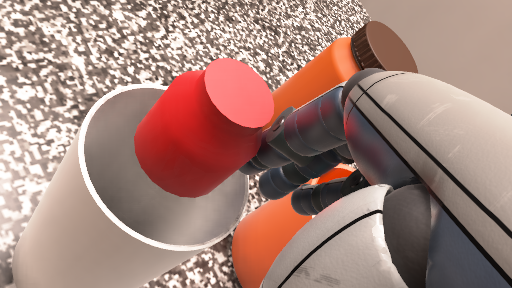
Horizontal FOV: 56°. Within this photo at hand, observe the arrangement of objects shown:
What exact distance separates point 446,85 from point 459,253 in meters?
0.049

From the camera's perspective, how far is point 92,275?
0.211m

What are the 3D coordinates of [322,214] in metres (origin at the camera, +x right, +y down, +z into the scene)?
(0.012, 0.013, 0.091)

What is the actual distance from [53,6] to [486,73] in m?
0.847

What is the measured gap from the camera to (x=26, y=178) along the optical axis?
30.4 cm

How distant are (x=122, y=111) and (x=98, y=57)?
0.185 meters

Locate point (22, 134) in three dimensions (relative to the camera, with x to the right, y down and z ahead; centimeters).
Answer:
(-15.2, -0.6, 31.6)

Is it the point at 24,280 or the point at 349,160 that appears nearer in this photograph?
the point at 349,160

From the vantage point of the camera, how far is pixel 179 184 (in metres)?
0.176

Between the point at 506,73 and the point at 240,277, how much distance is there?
79.5 cm

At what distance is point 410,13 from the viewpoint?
102.8 centimetres

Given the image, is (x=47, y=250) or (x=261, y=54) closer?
(x=47, y=250)

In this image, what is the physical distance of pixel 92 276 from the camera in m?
0.211

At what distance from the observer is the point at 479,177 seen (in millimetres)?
73

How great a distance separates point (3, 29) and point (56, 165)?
0.109 metres

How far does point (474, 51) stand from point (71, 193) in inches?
37.47

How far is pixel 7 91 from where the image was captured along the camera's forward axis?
323mm

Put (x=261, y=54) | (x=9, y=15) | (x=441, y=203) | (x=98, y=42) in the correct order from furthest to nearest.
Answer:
(x=261, y=54)
(x=98, y=42)
(x=9, y=15)
(x=441, y=203)

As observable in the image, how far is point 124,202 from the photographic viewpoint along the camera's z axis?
29.1cm

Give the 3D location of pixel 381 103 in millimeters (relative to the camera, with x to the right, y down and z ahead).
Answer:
(28, -9, 107)

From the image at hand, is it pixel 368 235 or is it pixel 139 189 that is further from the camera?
pixel 139 189

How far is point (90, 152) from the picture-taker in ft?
0.792

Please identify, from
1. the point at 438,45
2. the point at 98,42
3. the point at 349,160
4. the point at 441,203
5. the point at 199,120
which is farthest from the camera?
the point at 438,45
